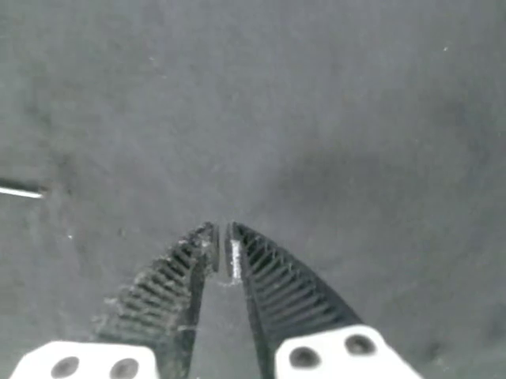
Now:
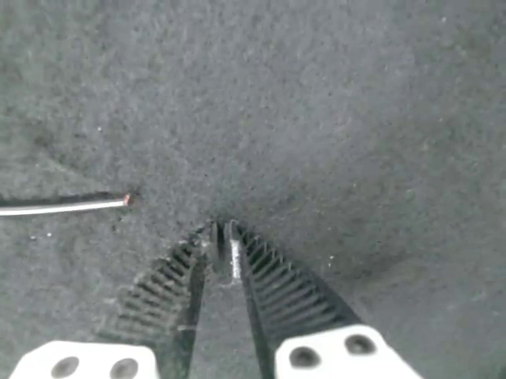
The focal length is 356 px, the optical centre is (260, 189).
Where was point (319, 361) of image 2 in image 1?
on the gripper
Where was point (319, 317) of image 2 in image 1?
on the gripper
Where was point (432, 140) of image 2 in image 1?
[360, 166]
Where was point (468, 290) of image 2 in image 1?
[396, 280]
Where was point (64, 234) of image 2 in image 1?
[85, 234]
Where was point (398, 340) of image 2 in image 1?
hidden
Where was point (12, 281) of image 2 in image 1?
[44, 270]
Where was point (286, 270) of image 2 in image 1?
on the gripper
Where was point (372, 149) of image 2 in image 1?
[316, 173]
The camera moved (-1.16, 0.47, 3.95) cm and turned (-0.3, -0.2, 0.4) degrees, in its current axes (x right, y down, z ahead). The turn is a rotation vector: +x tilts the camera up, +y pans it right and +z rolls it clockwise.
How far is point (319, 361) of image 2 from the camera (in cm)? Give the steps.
In image 1: it moves with the camera, so can't triangulate
Depth by eye ~ 7.3 cm
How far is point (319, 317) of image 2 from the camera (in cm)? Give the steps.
In image 1: it moves with the camera, so can't triangulate
Depth by eye ~ 8.6 cm
